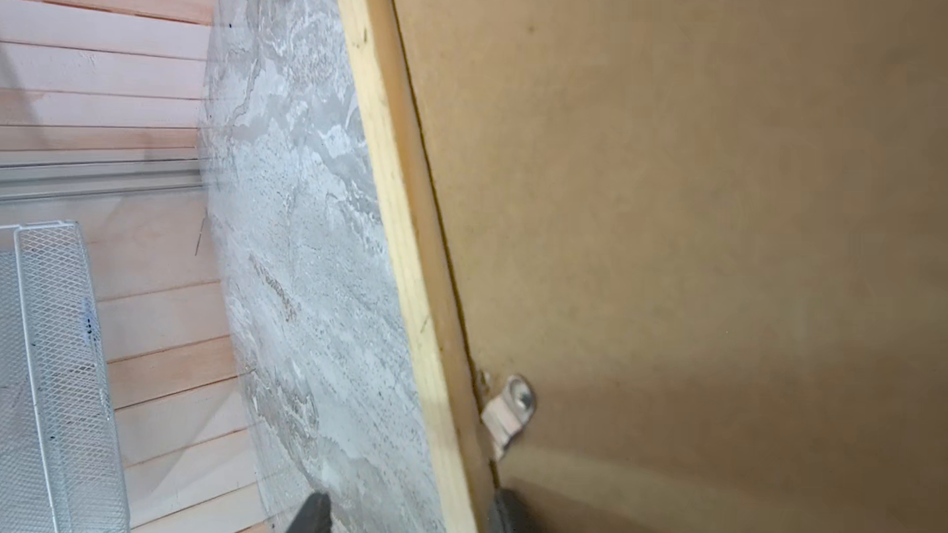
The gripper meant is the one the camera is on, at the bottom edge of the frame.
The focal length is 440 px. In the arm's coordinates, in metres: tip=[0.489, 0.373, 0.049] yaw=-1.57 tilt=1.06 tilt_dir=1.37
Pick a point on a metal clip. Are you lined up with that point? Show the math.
Metal clip: at (504, 415)
Where the gripper would land if lowered straight down: (465, 487)
Offset right in the image ≈ 0.005 m
Offset up in the image ≈ 0.019 m
Image right, in the arm's axes = (cos(yaw), sin(yaw)) = (cos(-1.57), sin(-1.57)) = (0.001, -1.000)
Image up, in the arm's axes = (-sin(yaw), cos(yaw)) = (1.000, 0.001)
Move = offset right · image right + offset up · image up = 0.005 · (0.001, -1.000) + 0.019 · (1.000, 0.001) = (0.019, -0.005) m
Target = tip + move = (0.489, 0.373) + (0.019, -0.005) = (0.508, 0.368) m
Distance to move = √(0.019² + (-0.005)²) = 0.01965 m
Lined up (within 0.02 m)? 0.01965 < 0.02, so yes
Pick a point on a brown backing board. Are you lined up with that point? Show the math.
Brown backing board: at (743, 84)
Where the gripper would land if lowered straight down: (465, 487)
Offset right in the image ≈ 0.040 m
Offset up in the image ≈ 0.079 m
Image right, in the arm's axes = (cos(yaw), sin(yaw)) = (cos(-1.57), sin(-1.57)) = (0.001, -1.000)
Image up, in the arm's axes = (-sin(yaw), cos(yaw)) = (1.000, 0.001)
Move = offset right · image right + offset up · image up = 0.040 · (0.001, -1.000) + 0.079 · (1.000, 0.001) = (0.079, -0.040) m
Target = tip + move = (0.489, 0.373) + (0.079, -0.040) = (0.568, 0.333) m
Distance to move = √(0.079² + (-0.040)²) = 0.089 m
Lined up (within 0.02 m)? 0.089 ≥ 0.02, so no
